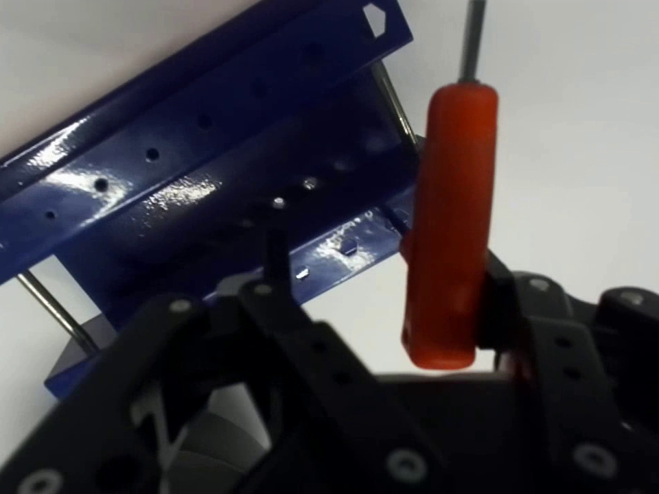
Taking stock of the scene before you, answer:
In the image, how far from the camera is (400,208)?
0.232 metres

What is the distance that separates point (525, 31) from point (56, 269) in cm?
28.2

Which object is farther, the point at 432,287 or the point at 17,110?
the point at 17,110

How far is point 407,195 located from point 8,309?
0.746ft

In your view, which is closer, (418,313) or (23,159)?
(418,313)

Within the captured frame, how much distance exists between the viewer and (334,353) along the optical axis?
0.309 feet

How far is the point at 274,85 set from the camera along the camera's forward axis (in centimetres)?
19.9

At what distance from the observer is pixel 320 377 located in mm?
87

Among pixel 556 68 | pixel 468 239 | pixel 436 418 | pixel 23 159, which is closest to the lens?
pixel 436 418

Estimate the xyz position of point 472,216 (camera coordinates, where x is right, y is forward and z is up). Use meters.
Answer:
(0.039, 0.142, 0.008)

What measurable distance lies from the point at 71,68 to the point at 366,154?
148 mm

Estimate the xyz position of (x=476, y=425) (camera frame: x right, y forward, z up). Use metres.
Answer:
(0.025, 0.089, -0.031)

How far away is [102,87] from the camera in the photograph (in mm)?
236

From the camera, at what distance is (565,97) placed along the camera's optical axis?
292mm

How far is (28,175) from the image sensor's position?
0.684ft

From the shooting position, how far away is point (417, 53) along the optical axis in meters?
0.262

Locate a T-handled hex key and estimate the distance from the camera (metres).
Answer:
[454, 206], 0.142 metres
